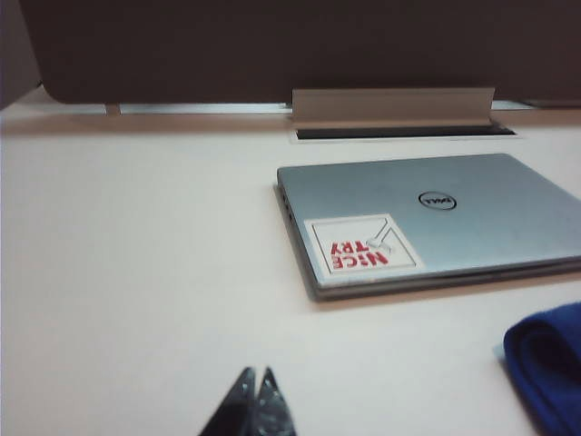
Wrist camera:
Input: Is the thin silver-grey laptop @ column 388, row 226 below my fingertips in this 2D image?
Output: no
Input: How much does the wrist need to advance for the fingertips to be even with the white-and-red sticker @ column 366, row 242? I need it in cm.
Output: ~25.8 cm
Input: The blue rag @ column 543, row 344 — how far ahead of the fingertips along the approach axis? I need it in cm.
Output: ~14.6 cm
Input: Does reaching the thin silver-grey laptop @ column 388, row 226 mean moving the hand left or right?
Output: right
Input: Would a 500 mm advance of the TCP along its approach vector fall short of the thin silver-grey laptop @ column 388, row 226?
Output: no
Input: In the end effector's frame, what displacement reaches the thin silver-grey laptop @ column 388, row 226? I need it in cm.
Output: right: 9.5 cm; down: 12.3 cm; forward: 28.6 cm
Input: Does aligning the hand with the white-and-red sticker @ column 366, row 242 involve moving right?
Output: yes
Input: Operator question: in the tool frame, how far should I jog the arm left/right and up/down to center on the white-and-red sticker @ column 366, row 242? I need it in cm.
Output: right: 7.0 cm; down: 12.4 cm
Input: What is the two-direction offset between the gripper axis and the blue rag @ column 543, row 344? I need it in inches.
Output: right: 7.0 in; down: 5.3 in
